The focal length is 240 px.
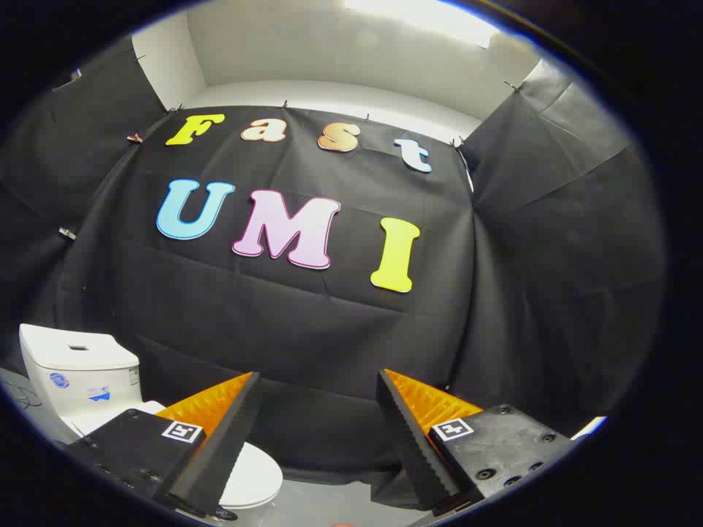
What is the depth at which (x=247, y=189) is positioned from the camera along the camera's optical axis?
87.4cm

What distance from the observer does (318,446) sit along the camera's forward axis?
0.589 m

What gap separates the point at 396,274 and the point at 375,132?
3.085 ft

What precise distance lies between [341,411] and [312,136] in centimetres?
138.2

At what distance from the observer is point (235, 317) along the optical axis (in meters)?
0.702

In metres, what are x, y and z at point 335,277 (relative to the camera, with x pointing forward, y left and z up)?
(0.817, 0.056, -0.056)

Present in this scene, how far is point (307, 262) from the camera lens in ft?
2.667

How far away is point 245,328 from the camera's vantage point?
69.7cm

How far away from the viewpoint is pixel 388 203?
0.987m

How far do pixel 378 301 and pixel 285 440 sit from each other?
2.189ft

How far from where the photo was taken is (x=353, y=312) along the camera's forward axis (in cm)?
78.8

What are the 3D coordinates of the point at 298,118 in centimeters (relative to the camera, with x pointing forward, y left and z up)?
(108.7, 26.4, 93.4)

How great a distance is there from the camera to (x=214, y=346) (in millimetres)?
651

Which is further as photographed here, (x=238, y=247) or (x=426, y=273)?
(x=426, y=273)

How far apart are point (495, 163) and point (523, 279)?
0.702 metres

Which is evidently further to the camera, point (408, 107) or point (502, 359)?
point (408, 107)

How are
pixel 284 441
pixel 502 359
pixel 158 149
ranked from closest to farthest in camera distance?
pixel 284 441
pixel 502 359
pixel 158 149

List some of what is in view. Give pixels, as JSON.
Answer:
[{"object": "white lid", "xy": [252, 475]}]
